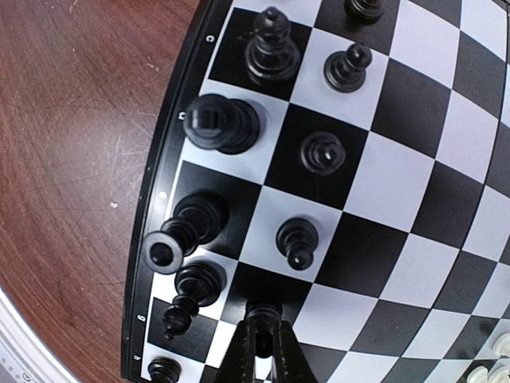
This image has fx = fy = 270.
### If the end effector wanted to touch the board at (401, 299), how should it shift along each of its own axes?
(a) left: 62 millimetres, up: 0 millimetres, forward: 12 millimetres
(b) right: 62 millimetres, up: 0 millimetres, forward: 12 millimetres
b

